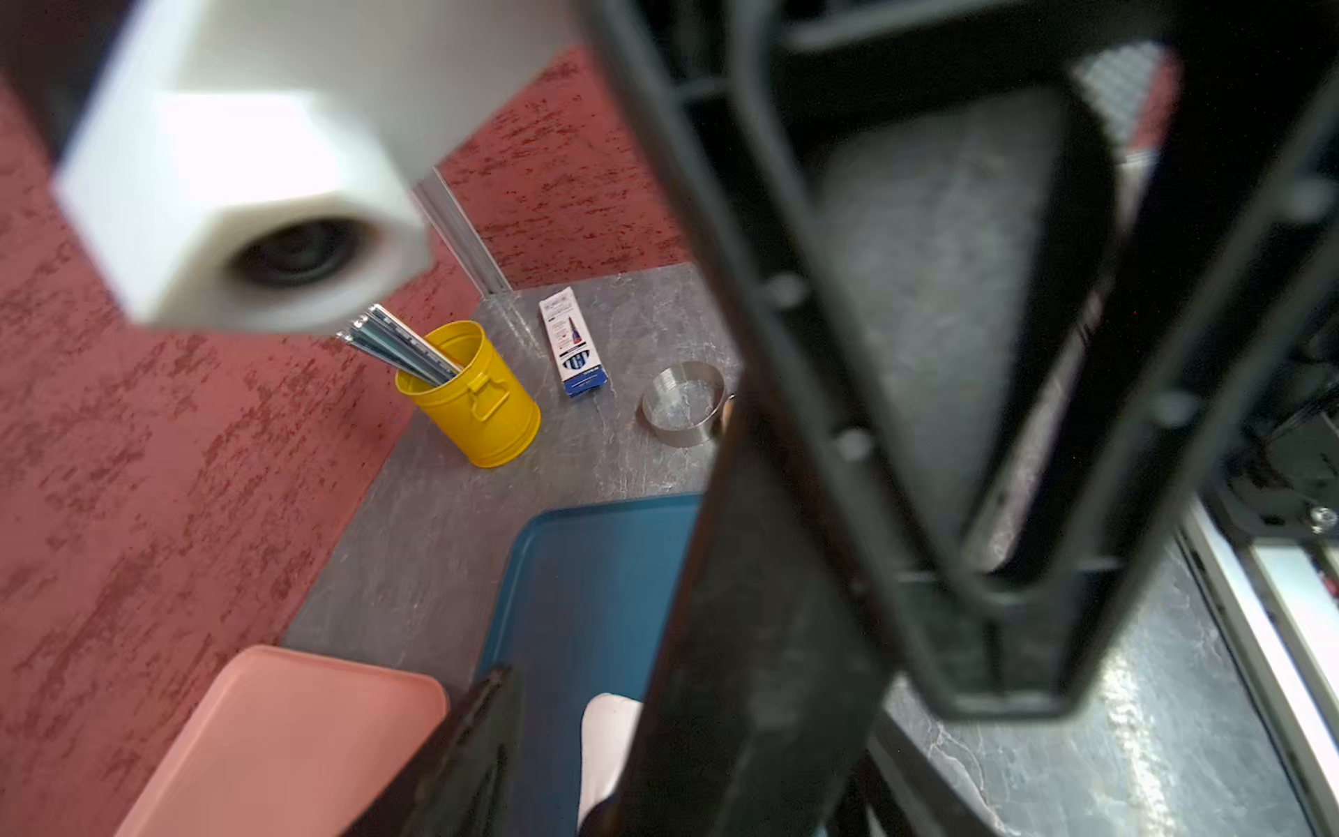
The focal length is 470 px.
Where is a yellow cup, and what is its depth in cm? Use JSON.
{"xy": [481, 408], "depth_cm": 44.6}
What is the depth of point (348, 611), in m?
0.445
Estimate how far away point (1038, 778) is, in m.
0.244
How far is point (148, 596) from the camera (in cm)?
38.6
